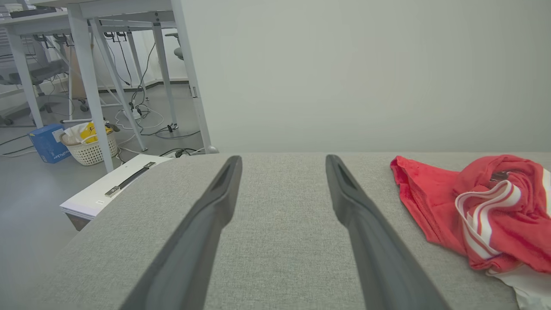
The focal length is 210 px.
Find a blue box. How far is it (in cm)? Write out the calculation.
Position in the image: (52, 151)
Edge pixels: (44, 126), (57, 161)
Size in pixels = sqrt((57 - 44)**2 + (161 - 126)**2) = 37 px
True size ~ 21.6 cm
Depth = focal length * true size / size in pixels = 210 * 21.6 / 37 = 122.6 cm
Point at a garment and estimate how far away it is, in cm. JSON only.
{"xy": [479, 208], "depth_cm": 22.8}
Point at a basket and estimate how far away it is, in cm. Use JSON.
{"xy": [85, 152], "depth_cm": 115.1}
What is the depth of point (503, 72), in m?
0.53
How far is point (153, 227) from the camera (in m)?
0.30
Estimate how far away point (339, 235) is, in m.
0.26
